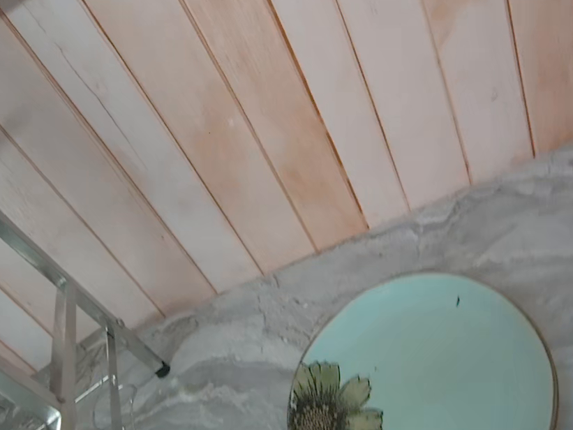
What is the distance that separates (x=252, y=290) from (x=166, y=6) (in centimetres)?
28.4

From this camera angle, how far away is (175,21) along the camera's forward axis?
42.9cm

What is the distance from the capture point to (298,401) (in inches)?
14.98

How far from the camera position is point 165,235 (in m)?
0.543

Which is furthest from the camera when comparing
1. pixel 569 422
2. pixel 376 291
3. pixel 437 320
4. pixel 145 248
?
pixel 145 248

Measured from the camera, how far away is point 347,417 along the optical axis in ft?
1.190

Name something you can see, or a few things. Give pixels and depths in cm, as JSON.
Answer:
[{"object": "pale blue flower plate", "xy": [433, 405], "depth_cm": 33.9}]

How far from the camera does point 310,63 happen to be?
442mm

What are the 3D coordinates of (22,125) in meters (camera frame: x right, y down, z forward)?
(-0.255, -0.078, 0.478)

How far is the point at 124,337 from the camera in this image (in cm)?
47.9

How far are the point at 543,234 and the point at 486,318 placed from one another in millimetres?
99

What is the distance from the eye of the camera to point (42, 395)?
0.294 m

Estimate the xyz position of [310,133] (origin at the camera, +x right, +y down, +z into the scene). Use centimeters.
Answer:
(2.5, -7.4, 47.5)

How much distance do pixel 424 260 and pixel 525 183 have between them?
12.3cm

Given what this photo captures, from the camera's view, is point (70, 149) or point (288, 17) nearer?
point (288, 17)

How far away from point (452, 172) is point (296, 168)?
16.2 centimetres

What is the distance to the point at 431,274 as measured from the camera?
40.3 cm

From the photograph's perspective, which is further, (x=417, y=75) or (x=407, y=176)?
(x=407, y=176)
